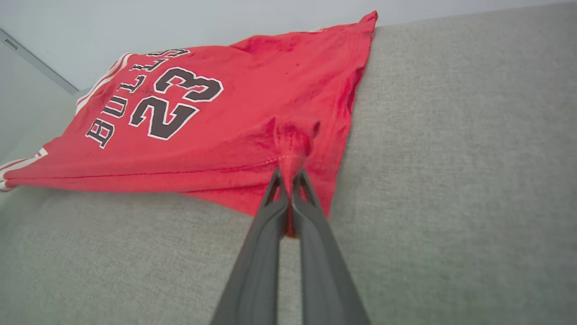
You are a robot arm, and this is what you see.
<question>ok so the point at [527, 41] and the point at [173, 284], which one is further away from the camera in this shot</question>
<answer>point at [527, 41]</answer>
<question>How far off is the point at [501, 194] from whoever took this picture? [m]</question>
<answer>0.113</answer>
<question>What's the distance to the point at [163, 294] from the camera position? [m]</question>
<answer>0.135</answer>
<question>Is it the point at [213, 275] or the point at [498, 29] that's farther from the camera?</question>
<answer>point at [498, 29]</answer>
<question>distance camera the point at [204, 226]
[m]</question>
<answer>0.152</answer>
